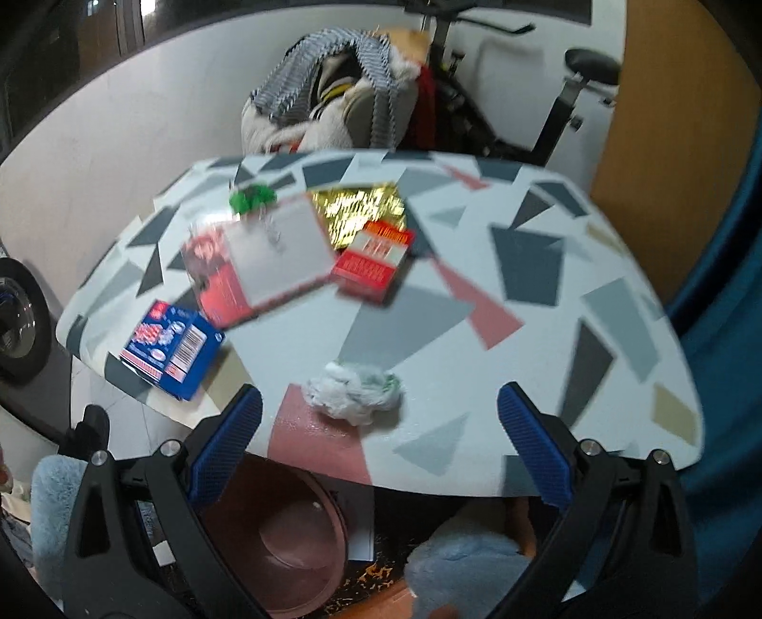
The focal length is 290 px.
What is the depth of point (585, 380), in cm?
21.7
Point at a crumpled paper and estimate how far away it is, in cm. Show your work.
Pixel: (355, 391)
Edge pixels: (347, 422), (356, 363)
Apparent span = √((356 − 347)² + (422 − 363)²) = 60 px
Real span ≈ 4.2 cm
Depth = focal length × real span ÷ apparent span = 290 × 4.2 ÷ 60 = 20.3 cm
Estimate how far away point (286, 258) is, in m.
0.288
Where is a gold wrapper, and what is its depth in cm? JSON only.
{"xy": [360, 212], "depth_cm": 35.2}
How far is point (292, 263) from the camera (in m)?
0.290
